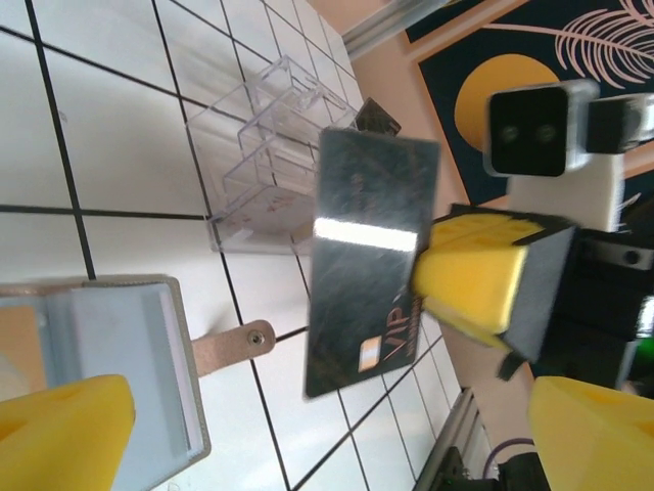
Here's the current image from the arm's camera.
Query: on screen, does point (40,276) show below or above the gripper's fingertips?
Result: Above
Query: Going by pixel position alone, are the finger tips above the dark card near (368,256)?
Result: No
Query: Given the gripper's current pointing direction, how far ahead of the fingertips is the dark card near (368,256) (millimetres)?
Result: 47 millimetres
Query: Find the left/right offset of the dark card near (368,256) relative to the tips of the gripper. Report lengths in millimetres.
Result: Right by 12 millimetres
